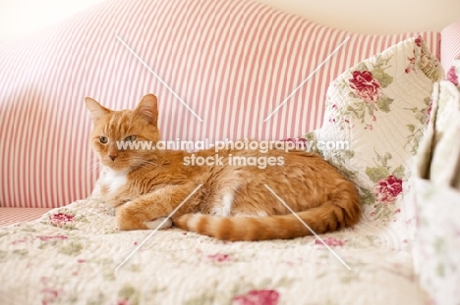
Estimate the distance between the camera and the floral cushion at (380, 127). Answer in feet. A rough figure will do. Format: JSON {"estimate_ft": 4}
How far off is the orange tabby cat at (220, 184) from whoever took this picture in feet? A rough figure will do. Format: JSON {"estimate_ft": 4}
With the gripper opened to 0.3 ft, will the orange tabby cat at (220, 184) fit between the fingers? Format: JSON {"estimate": false}
